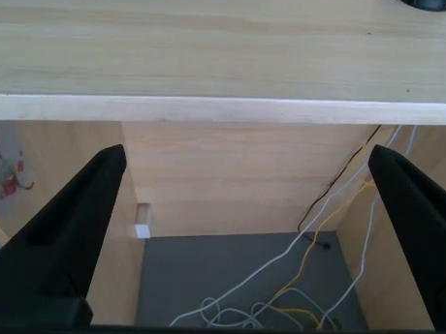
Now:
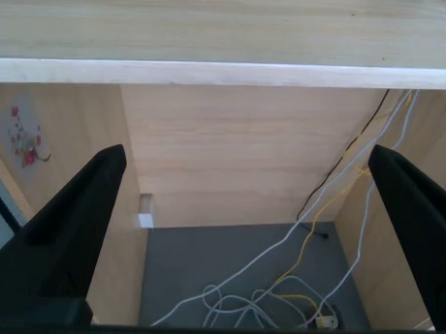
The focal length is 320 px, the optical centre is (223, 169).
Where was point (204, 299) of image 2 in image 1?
[202, 313]
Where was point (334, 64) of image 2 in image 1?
[349, 98]
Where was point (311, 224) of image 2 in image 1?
[313, 234]
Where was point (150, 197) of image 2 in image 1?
[147, 206]
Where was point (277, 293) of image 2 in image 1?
[278, 307]
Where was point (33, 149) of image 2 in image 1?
[14, 177]
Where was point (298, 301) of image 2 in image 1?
[298, 315]
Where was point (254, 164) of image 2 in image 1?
[255, 174]
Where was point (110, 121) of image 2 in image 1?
[103, 134]
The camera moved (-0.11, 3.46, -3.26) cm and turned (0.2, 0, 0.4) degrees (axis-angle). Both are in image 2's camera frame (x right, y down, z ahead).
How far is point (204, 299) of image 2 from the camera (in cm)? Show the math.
In image 1: (202, 313)
Lens distortion: small
With the camera's turn undone = (202, 313) rotated by (-0.2, 0, -0.4) degrees = (203, 314)
Disparity in y = 314 - 299 = 15 px
Pixels from centre = 314 - 169 = 145 px
Depth = (focal length * move down - pixels from centre * move ahead) / disparity = (320 * 3.46 - 145 * (-3.26)) / 15 = (1107.2 - (-472.7)) / 15 = 1579.9 / 15 = 105.3 cm
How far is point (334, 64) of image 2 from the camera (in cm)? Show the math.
In image 1: (349, 98)
Lens distortion: small
With the camera's turn undone = (349, 98) rotated by (-0.2, 0, -0.4) degrees = (348, 98)
Disparity in y = 98 - 64 = 34 px
Pixels from centre = 98 - 169 = -71 px
Depth = (focal length * move down - pixels from centre * move ahead) / disparity = (320 * 3.46 - (-71) * (-3.26)) / 34 = (1107.2 - 231.46) / 34 = 875.74 / 34 = 25.8 cm
